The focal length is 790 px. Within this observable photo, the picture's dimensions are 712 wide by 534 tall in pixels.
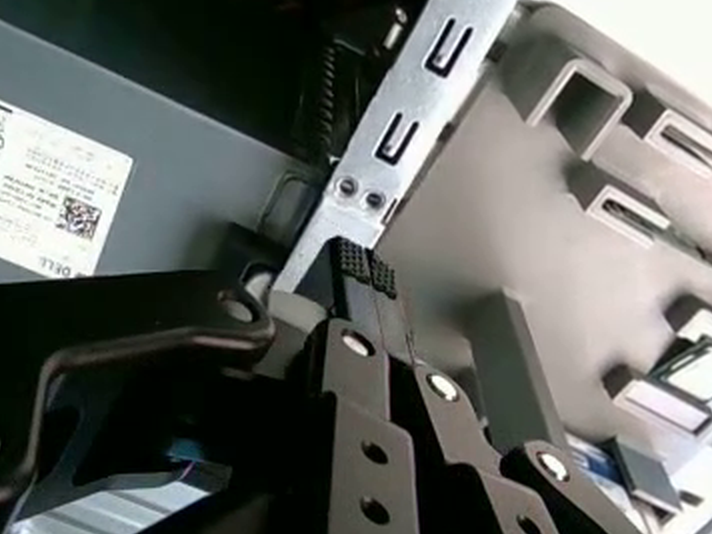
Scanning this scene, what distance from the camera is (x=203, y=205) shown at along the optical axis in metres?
0.204

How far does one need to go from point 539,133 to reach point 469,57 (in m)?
0.192

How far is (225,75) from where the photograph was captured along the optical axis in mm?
227

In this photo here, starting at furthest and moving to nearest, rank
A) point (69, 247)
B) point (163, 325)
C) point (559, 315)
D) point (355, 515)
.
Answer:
point (559, 315)
point (69, 247)
point (163, 325)
point (355, 515)

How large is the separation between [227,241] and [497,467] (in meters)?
0.110

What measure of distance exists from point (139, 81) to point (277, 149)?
0.037m

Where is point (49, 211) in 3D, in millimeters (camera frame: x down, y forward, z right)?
(-15, 204, -80)

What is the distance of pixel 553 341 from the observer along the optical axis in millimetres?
405

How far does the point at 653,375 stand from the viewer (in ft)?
1.355

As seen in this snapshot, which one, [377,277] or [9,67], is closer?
[377,277]

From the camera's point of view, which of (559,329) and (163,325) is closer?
(163,325)

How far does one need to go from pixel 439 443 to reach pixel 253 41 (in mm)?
195

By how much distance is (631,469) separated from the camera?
0.415 m

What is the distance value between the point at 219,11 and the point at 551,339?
0.747 ft

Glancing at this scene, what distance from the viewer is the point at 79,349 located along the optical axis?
8.9cm

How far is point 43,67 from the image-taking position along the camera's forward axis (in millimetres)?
187

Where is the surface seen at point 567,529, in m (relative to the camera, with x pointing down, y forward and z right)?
(0.037, 0.110, 0.030)

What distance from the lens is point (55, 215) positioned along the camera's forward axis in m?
0.204

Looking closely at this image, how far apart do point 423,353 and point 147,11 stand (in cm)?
22.7

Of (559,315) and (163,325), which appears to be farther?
(559,315)

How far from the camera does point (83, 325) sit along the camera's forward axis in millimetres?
93

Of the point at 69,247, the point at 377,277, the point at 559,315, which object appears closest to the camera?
the point at 377,277

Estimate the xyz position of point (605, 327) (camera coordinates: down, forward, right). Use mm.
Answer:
(31, 402, 123)
